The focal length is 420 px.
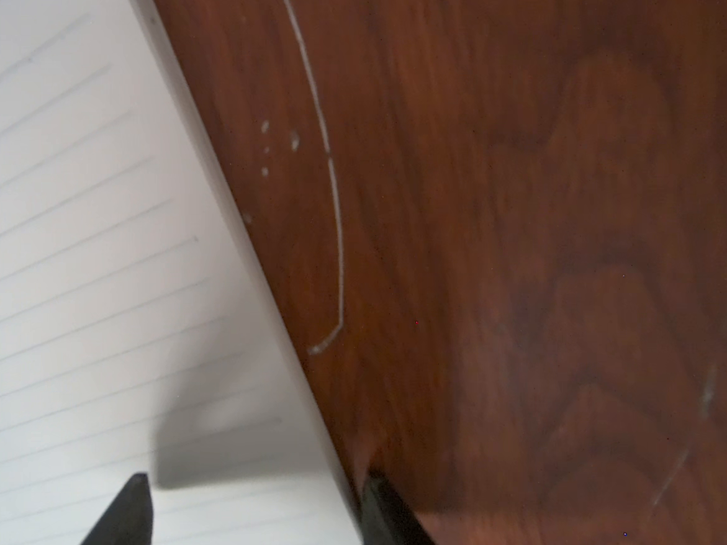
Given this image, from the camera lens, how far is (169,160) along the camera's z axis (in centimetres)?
7.1

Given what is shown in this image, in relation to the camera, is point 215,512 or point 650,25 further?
point 215,512

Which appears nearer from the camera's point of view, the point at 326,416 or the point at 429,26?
the point at 429,26

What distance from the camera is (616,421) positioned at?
3.68 inches

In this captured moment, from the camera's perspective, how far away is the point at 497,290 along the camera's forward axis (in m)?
0.084

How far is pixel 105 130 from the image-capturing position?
0.068 meters

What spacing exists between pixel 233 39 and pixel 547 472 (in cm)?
9.9

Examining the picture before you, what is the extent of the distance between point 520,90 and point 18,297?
0.105 meters

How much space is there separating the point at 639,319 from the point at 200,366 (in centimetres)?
8.3

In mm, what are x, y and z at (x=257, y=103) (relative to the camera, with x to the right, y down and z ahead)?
(-19, -28, 71)

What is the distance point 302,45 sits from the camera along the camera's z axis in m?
0.069

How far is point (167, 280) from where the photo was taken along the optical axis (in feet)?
0.257

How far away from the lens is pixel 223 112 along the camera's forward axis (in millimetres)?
71

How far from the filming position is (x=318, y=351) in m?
0.087

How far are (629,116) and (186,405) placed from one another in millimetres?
95

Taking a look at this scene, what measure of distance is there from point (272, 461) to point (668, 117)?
9.2 cm

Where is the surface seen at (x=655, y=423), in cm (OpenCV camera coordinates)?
(5.2, 2.6, 9.4)

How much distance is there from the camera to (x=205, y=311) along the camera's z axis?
81 millimetres

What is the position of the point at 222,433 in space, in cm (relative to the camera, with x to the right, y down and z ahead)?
(-3.2, 3.4, 9.0)
